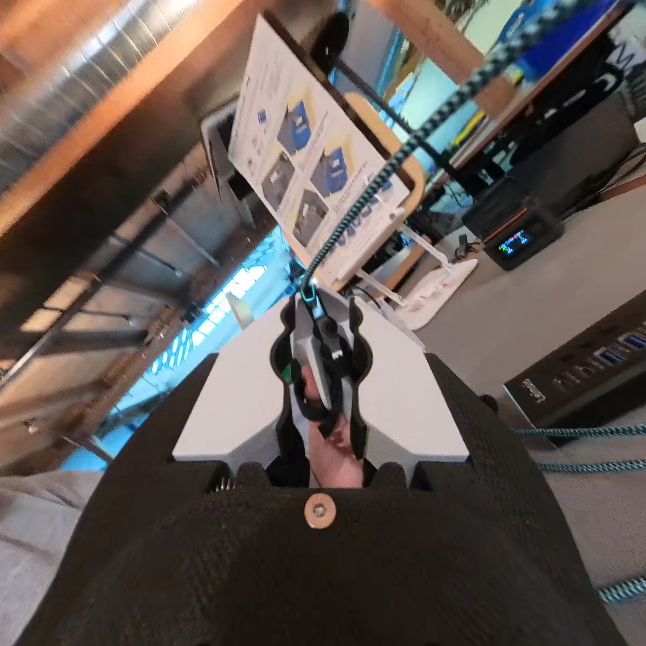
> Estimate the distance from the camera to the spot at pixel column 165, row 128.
approx. 2.23 m
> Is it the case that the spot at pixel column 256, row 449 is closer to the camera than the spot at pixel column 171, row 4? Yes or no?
yes
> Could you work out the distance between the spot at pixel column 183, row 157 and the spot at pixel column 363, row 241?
approx. 2.64 m
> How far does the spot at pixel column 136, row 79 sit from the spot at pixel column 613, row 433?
approx. 2.98 m
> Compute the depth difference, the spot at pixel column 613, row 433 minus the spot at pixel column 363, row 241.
approx. -0.40 m
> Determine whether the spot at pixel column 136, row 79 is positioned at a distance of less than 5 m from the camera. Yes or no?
yes
